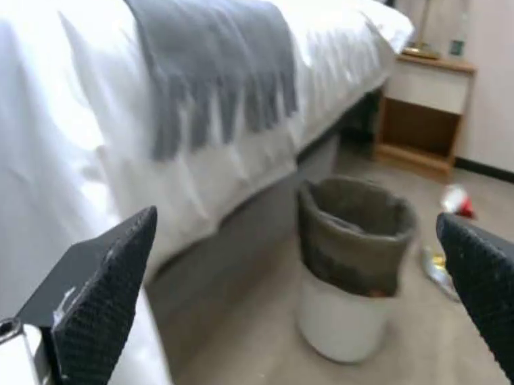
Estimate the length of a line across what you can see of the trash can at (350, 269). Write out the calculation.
True size ≈ 18.6 cm
Opposite edges: (304, 269), (398, 269)
Size in pixels = 398 - 304 = 94 px
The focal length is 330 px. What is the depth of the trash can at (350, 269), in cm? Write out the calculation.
Distance from the camera = focal length * true size / size in pixels = 330 * 18.6 / 94 = 65.3 cm
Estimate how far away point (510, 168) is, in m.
1.74
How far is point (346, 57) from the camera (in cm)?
109.9
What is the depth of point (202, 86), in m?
0.51
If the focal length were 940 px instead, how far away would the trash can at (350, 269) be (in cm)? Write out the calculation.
Distance from the camera = focal length * true size / size in pixels = 940 * 18.6 / 94 = 186.0 cm
